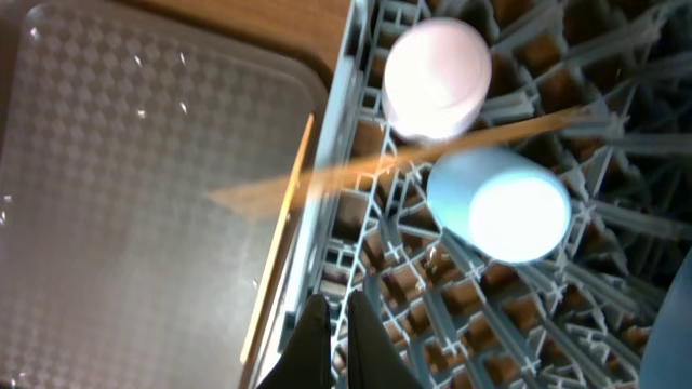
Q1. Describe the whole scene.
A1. A dark rack on the right holds a pink cup and a light-blue cup, with part of another blue object at the right edge. On the left is a grey-brown textured tray with a thin wooden stick on it, and another, blurry stick crosses from the tray to the rack. Dark gripper tips show at the bottom.

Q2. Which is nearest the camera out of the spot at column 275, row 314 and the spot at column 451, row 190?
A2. the spot at column 451, row 190

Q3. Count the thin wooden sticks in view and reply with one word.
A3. Two

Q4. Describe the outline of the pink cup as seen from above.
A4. The pink cup has a rounded outline.

